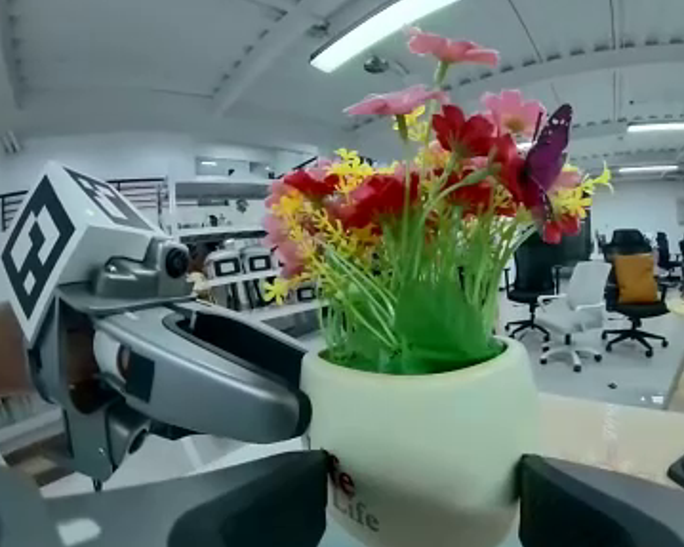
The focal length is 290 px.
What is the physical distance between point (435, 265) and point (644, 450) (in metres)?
0.390

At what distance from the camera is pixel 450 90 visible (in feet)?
9.750

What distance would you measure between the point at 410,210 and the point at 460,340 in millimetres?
46

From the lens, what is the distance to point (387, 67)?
2075mm

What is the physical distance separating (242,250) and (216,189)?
23.86 inches

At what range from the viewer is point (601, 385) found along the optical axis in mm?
1377

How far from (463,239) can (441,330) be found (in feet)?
0.105

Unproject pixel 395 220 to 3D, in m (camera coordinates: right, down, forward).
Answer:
(0.017, -0.018, 0.096)

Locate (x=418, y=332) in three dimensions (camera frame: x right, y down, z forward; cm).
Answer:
(2.5, 1.9, 9.1)

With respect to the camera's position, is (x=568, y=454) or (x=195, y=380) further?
(x=568, y=454)

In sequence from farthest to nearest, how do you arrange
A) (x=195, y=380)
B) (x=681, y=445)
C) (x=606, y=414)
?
(x=606, y=414)
(x=681, y=445)
(x=195, y=380)

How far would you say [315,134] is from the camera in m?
3.889

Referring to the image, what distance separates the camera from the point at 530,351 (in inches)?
87.36

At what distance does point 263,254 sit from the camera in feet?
9.851

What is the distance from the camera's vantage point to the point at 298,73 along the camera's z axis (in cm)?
276.2

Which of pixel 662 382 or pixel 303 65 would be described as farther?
pixel 303 65

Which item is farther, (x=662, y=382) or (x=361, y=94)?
(x=361, y=94)

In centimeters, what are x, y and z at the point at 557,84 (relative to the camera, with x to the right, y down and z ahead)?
(230.3, -235.3, 250.3)

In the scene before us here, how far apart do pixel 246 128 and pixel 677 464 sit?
410.3 centimetres

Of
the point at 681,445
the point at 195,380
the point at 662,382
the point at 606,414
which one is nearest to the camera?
the point at 195,380

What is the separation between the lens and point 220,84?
275.9 centimetres

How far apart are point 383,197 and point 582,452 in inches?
14.92

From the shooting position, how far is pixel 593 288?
1.748 metres
